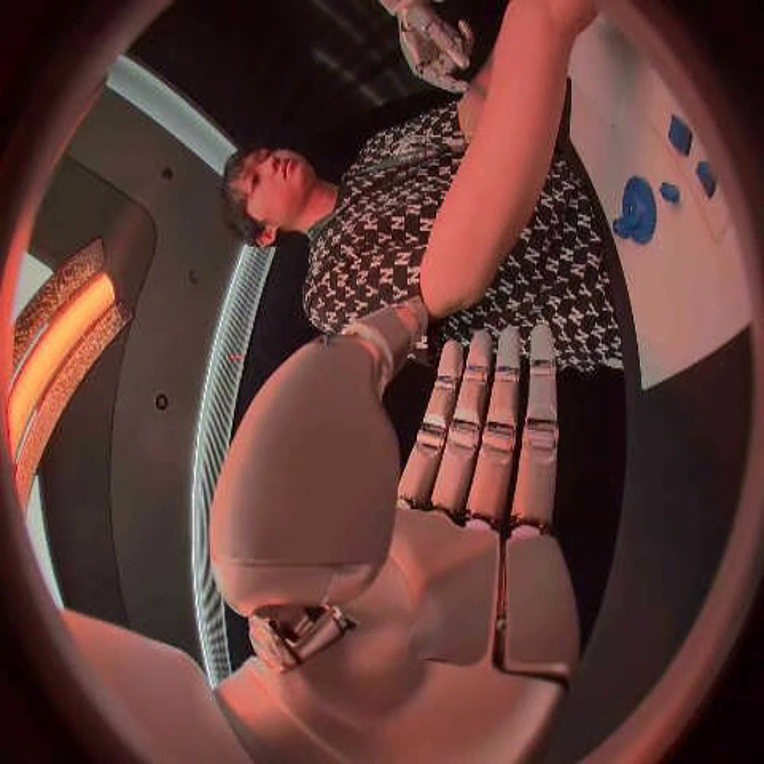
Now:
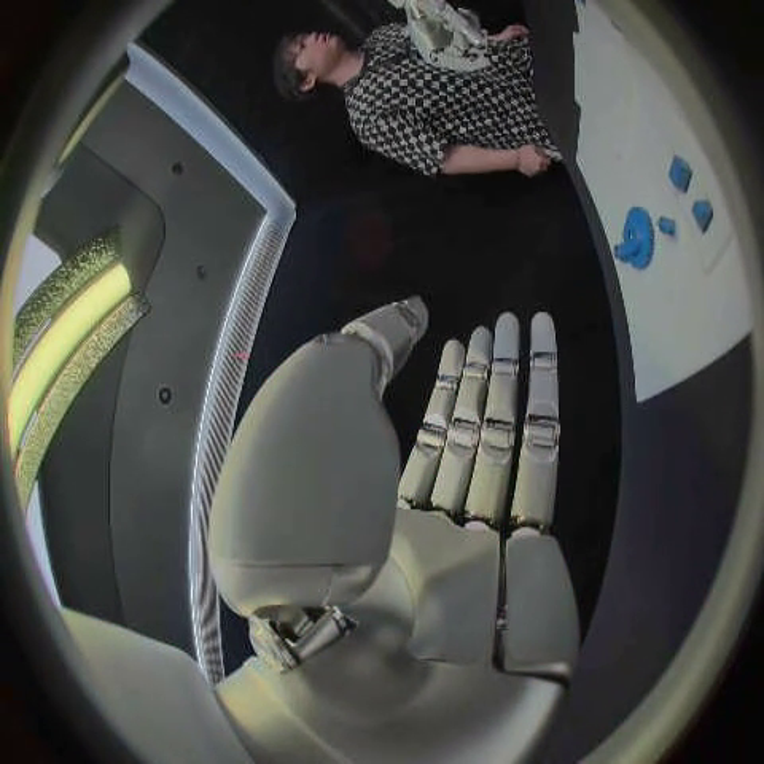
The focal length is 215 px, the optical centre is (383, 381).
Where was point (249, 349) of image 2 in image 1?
[244, 353]
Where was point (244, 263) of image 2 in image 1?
[236, 265]
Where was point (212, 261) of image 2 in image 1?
[204, 265]
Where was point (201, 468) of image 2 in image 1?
[200, 473]
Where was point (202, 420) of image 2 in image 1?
[200, 425]
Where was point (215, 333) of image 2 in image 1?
[210, 337]
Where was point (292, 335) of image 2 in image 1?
[285, 334]
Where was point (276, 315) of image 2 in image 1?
[269, 316]
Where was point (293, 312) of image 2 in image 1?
[286, 311]
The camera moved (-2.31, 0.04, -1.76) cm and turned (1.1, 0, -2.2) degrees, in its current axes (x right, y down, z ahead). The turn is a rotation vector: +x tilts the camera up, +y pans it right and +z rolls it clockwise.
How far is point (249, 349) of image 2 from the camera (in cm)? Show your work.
Match in image 1: (244, 353)
Lens distortion: too large to triangulate
Depth by eye ≈ 145.5 cm
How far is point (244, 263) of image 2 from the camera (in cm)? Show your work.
Match in image 1: (236, 265)
Lens distortion: too large to triangulate
Depth by eye ≈ 135.4 cm
